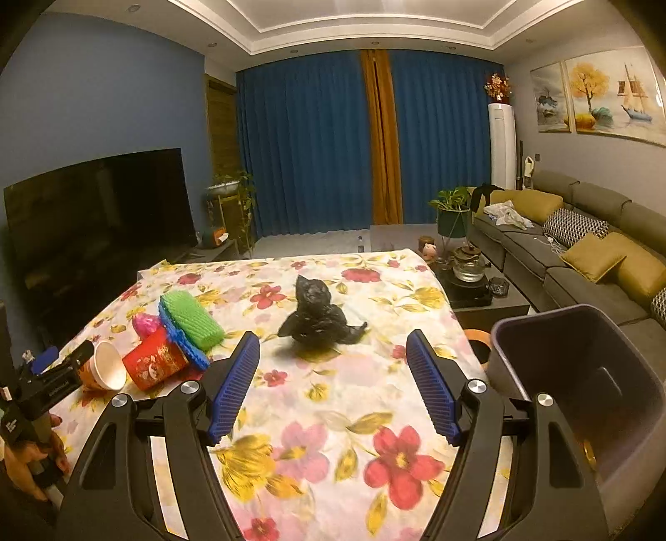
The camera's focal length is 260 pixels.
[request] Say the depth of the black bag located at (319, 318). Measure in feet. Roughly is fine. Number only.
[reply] 1
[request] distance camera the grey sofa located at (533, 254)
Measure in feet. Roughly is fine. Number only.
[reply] 4
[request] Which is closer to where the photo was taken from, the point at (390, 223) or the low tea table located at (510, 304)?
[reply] low tea table located at (510, 304)
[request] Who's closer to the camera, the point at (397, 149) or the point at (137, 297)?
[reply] point at (137, 297)
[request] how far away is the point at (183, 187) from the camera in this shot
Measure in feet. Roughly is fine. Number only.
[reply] 5
